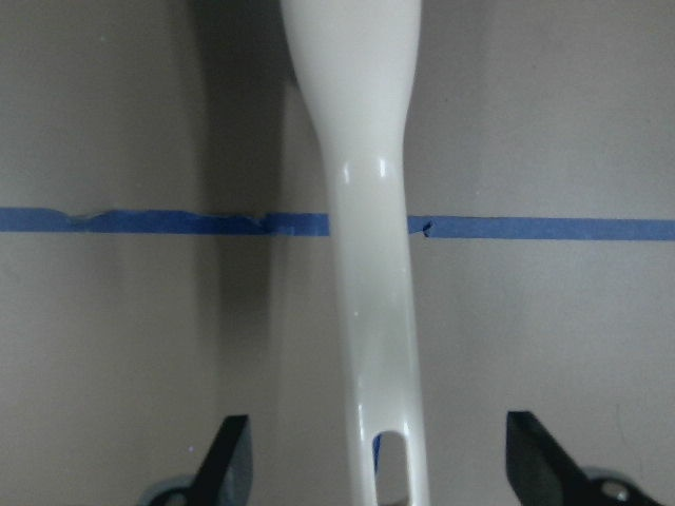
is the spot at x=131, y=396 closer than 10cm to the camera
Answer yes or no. no
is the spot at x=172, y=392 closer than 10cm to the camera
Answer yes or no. no
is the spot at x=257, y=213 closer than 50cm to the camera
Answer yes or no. yes
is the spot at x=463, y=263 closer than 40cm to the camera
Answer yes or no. yes
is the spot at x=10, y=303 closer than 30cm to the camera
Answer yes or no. yes
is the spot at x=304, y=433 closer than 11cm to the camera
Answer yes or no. no
